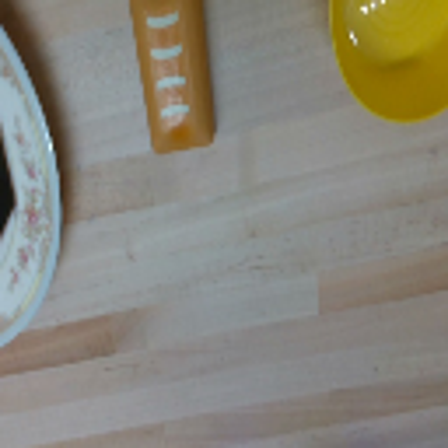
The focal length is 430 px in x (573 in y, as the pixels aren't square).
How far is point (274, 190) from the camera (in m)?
0.37
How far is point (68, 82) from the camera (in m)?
0.34
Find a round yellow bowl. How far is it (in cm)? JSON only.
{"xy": [400, 54], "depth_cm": 32.6}
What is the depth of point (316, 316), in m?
0.41
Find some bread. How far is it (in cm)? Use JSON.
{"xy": [173, 71], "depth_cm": 30.6}
